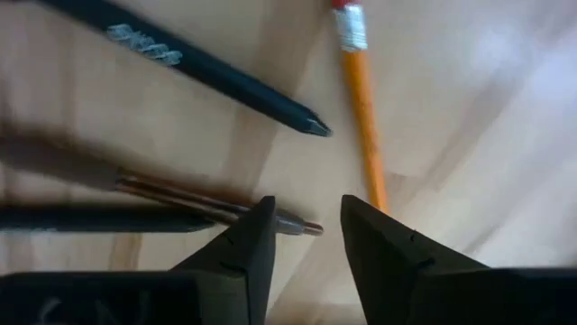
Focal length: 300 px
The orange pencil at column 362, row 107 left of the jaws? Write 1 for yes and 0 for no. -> 0
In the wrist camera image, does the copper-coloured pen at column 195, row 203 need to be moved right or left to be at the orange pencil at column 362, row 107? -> right
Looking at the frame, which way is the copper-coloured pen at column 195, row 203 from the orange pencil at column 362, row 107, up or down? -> down
